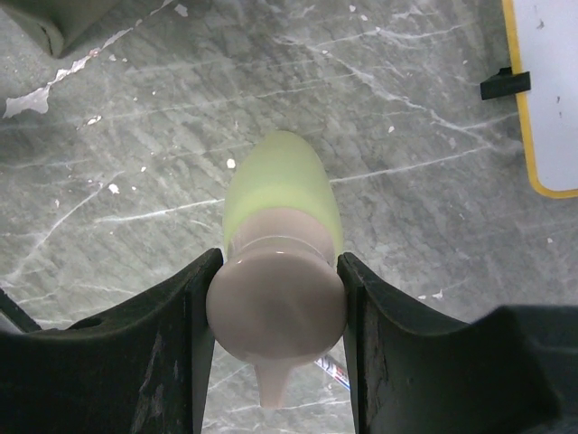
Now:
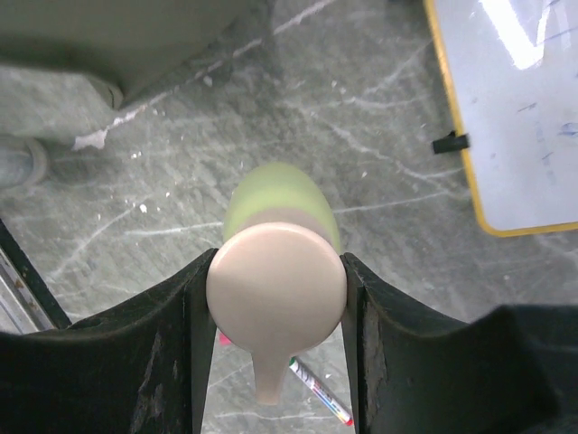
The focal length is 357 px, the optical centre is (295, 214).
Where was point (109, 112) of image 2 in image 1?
[48, 61]
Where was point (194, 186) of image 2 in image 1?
[177, 156]
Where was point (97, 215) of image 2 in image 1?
[55, 201]
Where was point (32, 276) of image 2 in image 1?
out of view
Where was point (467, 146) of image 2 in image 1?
[527, 88]
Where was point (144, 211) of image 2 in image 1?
[116, 191]
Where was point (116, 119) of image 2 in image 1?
[60, 71]
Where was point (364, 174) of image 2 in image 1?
[391, 129]
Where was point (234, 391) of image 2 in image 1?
[246, 385]
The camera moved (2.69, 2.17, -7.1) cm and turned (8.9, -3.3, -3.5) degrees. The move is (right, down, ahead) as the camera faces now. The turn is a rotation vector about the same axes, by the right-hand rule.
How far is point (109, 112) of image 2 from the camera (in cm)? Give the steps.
Same point in image 1: (48, 61)
Lens distortion: small
Without the rotation = (48, 61) rotated by (-8.9, 3.3, 3.5) degrees = (96, 114)
Parallax in x = 96 - 109 = -13 px
Pixels from centre = 96 - 295 = -199 px
Depth = (focal length × move right - pixels from centre × move ahead) / parallax = (357 × 2.69 - (-199) × (-7.1)) / (-13) = (960.33 - 1412.9) / (-13) = -452.57 / (-13) = 34.8 cm
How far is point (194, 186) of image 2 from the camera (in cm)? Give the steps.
Same point in image 1: (177, 156)
Lens distortion: small
Without the rotation = (177, 156) rotated by (-8.9, 3.3, 3.5) degrees = (203, 206)
Parallax in y = 206 - 186 = 20 px
Pixels from centre = 206 - 214 = -8 px
Depth = (focal length × move down - pixels from centre × move ahead) / parallax = (357 × 2.17 - (-8) × (-7.1)) / 20 = (774.69 - 56.8) / 20 = 717.89 / 20 = 35.9 cm
